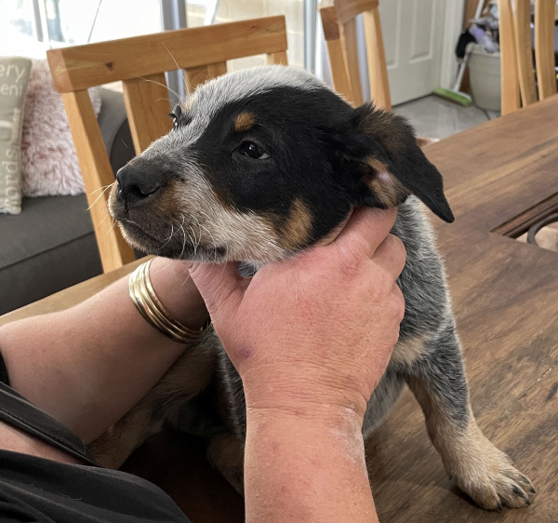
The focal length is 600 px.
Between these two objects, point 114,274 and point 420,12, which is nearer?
point 114,274

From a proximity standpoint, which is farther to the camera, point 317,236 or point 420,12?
point 420,12

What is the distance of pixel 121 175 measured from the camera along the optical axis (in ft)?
2.60

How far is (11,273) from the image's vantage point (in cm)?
220

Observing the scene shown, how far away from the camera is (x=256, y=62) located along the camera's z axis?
145 inches

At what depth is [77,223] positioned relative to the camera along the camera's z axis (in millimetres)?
2441

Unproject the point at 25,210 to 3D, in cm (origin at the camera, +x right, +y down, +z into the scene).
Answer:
(-103, -21, 245)

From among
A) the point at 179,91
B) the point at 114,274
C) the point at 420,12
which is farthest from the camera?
the point at 420,12

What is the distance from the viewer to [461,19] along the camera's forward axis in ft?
19.1

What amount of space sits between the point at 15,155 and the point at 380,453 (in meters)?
2.10

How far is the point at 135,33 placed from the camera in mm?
3779

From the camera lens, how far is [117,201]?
80cm

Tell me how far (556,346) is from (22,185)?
2.23 metres

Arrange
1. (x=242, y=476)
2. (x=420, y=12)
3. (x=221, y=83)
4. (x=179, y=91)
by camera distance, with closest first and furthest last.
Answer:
(x=242, y=476) → (x=221, y=83) → (x=179, y=91) → (x=420, y=12)

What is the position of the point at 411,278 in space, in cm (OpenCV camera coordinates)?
(21, 3, 95)

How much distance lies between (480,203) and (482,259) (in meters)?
0.28

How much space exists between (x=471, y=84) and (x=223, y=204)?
5.32 m

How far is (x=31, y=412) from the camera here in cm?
68

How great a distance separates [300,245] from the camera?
864 mm

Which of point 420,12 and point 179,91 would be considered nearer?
point 179,91

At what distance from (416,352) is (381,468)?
196mm

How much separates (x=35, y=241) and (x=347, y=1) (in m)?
1.43

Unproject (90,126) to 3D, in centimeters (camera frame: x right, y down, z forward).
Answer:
(-46, -33, 146)
